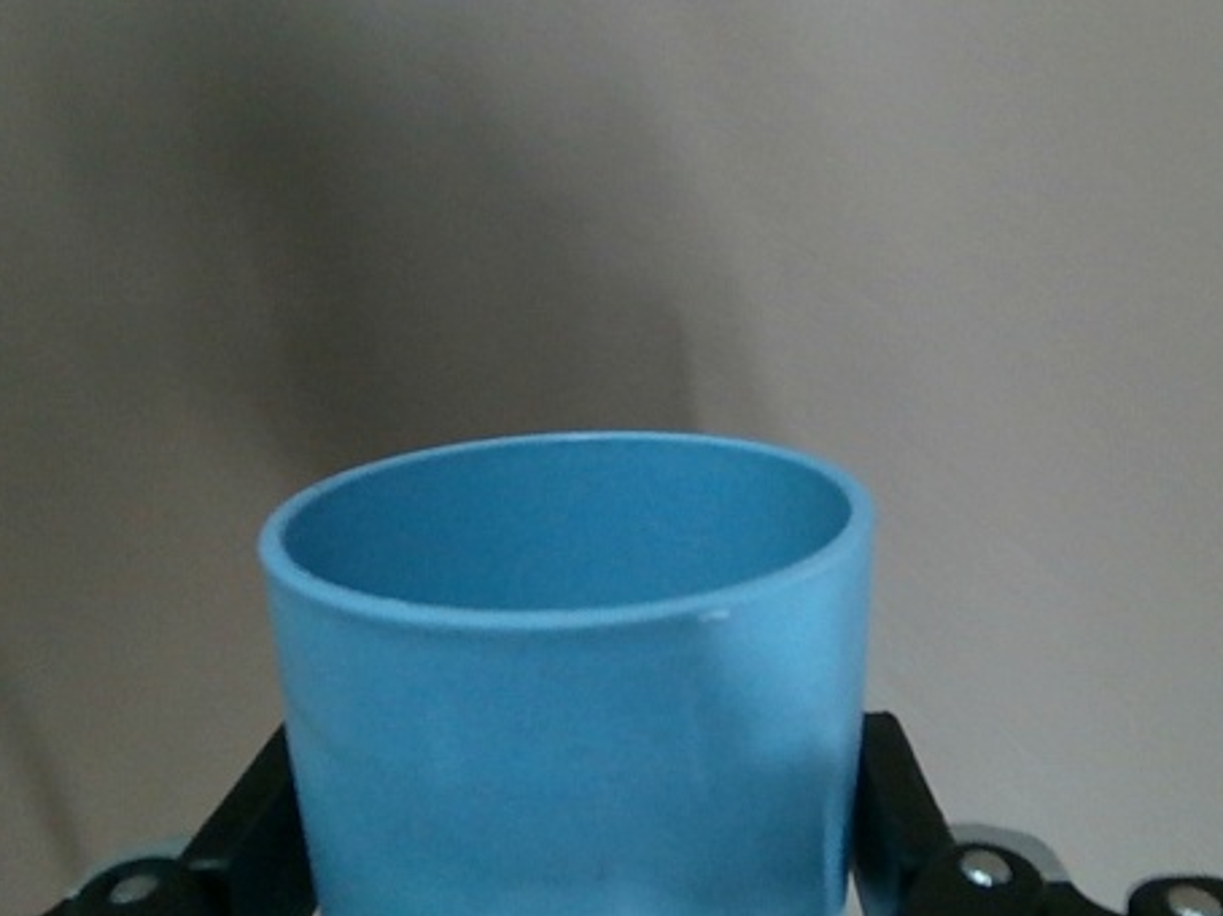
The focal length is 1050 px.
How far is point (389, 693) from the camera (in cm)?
10.6
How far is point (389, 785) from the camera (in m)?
0.109
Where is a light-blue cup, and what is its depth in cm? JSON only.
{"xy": [575, 653], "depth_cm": 10.2}
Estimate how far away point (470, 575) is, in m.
0.163
